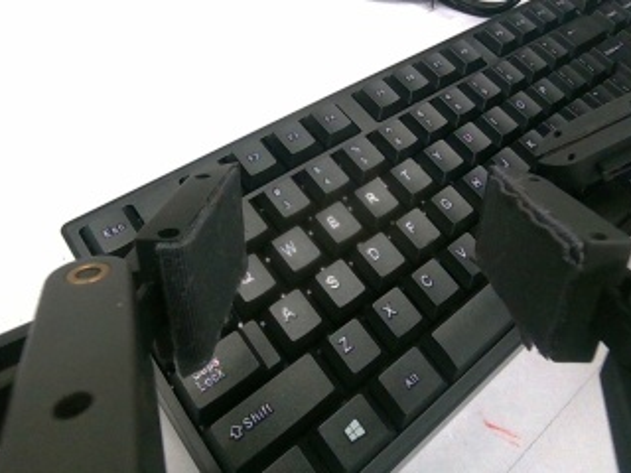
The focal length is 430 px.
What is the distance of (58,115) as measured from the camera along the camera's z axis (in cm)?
19.2

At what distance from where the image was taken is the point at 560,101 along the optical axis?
0.202 m

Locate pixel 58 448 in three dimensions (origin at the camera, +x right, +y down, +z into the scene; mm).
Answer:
(-27, 22, 46)

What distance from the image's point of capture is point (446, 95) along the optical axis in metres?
0.193

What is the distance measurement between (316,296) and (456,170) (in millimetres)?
81

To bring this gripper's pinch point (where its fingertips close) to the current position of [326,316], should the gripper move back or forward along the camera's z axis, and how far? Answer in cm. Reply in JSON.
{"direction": "forward", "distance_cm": 3.6}

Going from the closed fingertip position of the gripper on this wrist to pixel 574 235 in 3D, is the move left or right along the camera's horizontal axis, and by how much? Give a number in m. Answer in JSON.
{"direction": "right", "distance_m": 0.037}

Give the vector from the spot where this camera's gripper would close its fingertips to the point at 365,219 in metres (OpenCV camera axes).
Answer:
(0.010, -0.002, 0.054)

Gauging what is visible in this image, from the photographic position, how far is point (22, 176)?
0.175 metres

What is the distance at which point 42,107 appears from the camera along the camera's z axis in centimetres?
19.3

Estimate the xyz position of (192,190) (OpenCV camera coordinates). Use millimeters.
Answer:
(-27, -10, 95)

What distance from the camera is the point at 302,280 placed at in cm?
14.8

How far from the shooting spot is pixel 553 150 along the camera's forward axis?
6.56 inches

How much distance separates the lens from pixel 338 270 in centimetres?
14.8

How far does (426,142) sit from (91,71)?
0.161 metres

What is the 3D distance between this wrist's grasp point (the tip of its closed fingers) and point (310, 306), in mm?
45

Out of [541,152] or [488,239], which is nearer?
[488,239]

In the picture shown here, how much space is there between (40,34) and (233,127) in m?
0.111

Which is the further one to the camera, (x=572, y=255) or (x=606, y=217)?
(x=606, y=217)

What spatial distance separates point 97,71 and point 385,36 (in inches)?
6.06

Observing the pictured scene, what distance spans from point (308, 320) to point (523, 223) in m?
0.075

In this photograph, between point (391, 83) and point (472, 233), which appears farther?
point (391, 83)

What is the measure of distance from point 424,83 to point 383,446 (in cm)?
15.2

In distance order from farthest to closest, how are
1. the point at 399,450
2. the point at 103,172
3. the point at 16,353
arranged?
the point at 103,172 > the point at 399,450 > the point at 16,353

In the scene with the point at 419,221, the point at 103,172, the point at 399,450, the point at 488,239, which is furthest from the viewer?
the point at 103,172

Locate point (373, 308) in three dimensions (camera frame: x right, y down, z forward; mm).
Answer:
(20, 24, 143)

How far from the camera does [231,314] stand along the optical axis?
5.49 inches
